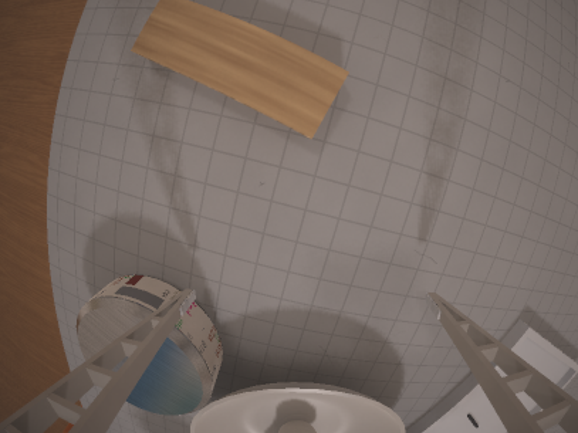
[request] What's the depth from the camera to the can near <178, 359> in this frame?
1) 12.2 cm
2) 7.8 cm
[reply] 1
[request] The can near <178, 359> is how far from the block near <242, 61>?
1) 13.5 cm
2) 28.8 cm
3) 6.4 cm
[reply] 1
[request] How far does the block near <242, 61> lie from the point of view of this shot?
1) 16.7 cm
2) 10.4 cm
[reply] 2
